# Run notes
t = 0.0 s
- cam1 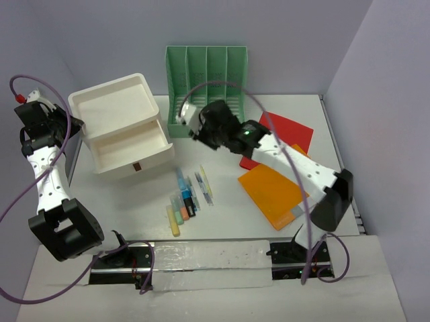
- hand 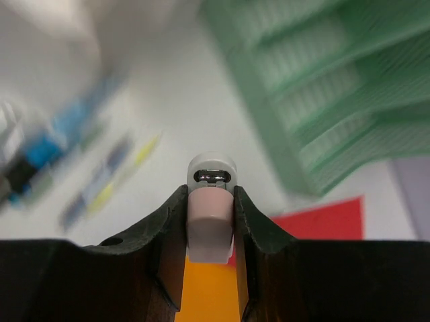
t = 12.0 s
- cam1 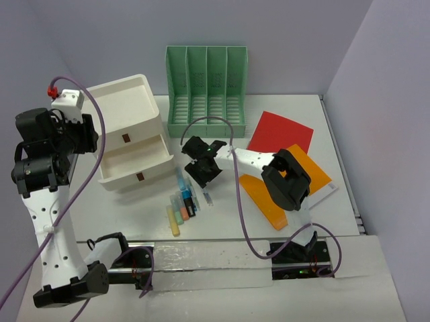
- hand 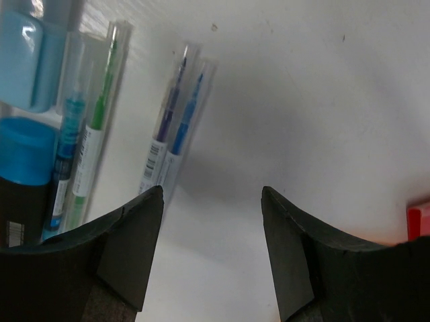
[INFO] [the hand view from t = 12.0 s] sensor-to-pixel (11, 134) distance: 13.1 cm
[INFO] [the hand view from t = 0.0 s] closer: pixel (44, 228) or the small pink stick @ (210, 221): The small pink stick @ (210, 221)
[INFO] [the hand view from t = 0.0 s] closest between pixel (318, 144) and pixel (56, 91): Pixel (56, 91)
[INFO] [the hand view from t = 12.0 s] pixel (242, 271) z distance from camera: 22.2 cm
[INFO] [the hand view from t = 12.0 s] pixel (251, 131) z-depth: 15.4 cm
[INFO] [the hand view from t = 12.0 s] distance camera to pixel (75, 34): 12.0 cm
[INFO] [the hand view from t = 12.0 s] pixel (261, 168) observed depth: 16.8 cm
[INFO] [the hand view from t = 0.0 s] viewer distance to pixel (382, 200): 55.8 cm
